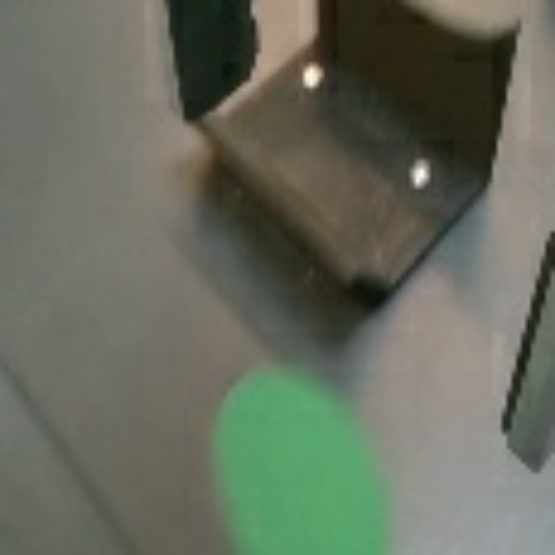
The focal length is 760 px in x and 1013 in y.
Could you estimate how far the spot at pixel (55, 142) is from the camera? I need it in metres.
Estimated at 0.413 m.
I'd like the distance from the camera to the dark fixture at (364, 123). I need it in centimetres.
Maybe 39.9 cm.
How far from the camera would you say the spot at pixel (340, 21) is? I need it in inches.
Maybe 16.1 in.
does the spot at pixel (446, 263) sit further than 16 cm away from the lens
yes
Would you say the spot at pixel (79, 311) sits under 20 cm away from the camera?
no
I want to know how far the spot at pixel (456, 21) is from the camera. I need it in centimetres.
It's 35.1 cm away.
